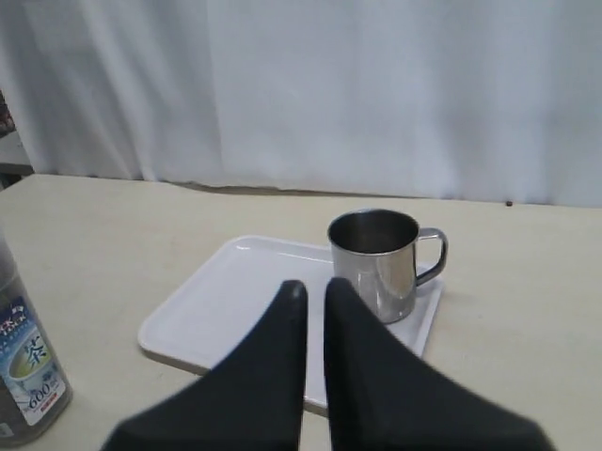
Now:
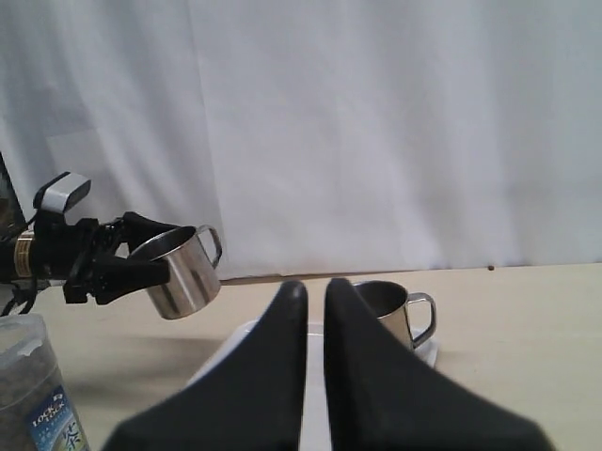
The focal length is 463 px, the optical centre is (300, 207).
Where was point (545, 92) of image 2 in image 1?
out of view
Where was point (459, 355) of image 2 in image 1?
[465, 298]
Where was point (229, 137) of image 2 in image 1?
[232, 24]
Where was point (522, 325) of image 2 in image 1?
[538, 272]
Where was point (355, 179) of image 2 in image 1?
[373, 90]
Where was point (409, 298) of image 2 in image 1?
[420, 233]
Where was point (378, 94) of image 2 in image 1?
out of view
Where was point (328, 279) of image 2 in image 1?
[330, 198]
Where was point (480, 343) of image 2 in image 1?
[489, 287]
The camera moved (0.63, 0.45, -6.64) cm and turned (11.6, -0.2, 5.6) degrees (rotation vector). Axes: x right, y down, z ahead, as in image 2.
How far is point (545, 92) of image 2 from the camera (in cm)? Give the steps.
Match in image 1: out of view, so can't triangulate
Depth by eye ≈ 56.9 cm
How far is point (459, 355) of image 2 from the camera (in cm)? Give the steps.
Match in image 1: (465, 298)
Lens distortion: small
Without the rotation = (465, 298) rotated by (-11.6, 0.2, -5.6) degrees = (490, 383)
Shift in x = 490 − 459 = 31 px
Pixels from centre = 490 − 300 = 190 px
Depth = (focal length × move right − pixels from centre × move ahead) / shift = (463 × 0.63 − 190 × (-6.64)) / 31 = (291.69 − (-1261.6)) / 31 = 1553.29 / 31 = 50.1 cm
